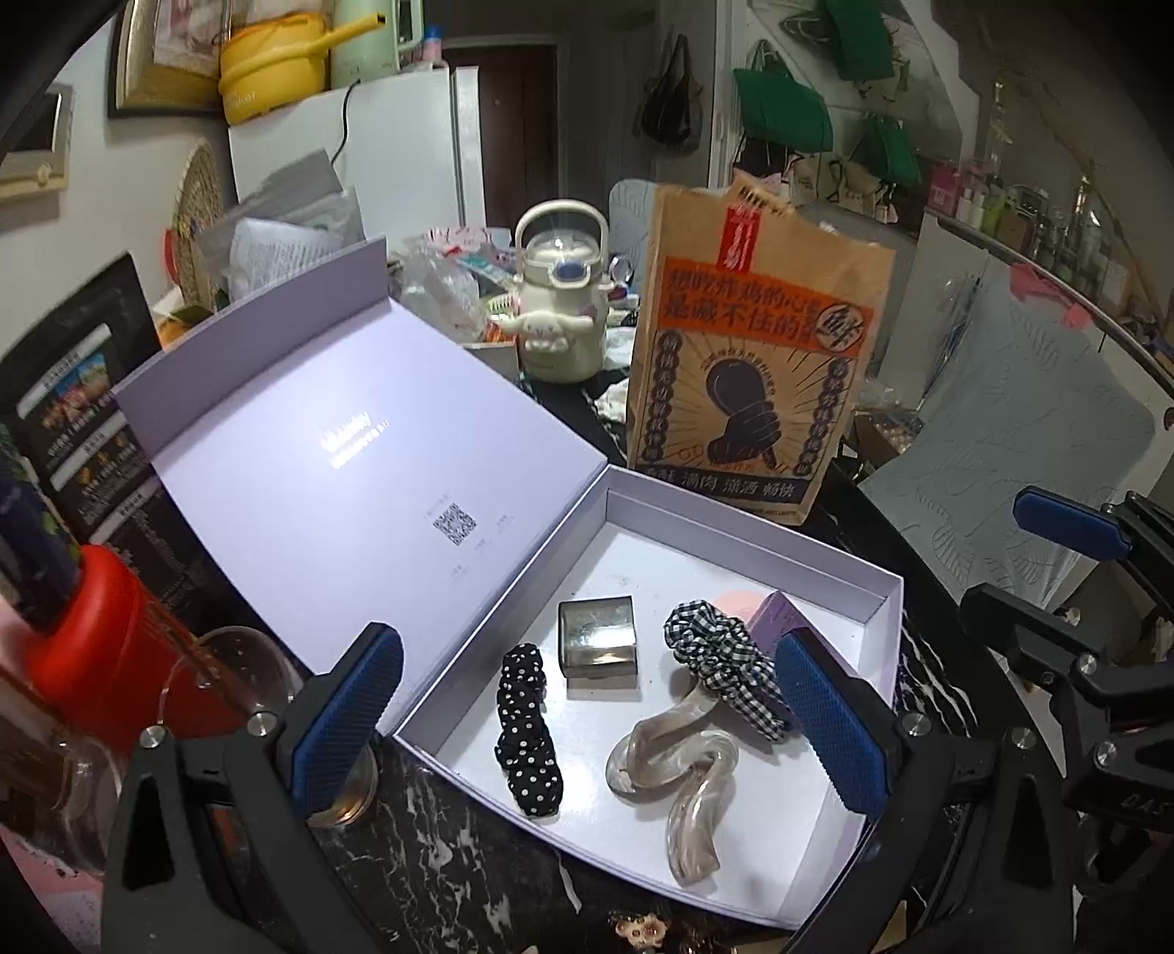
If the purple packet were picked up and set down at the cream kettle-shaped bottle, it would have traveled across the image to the left.
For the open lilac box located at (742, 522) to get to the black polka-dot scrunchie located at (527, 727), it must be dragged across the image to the left.
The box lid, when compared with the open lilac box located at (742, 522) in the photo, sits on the left.
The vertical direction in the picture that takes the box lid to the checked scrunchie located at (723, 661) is down.
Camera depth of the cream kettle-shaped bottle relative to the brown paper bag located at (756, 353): farther.
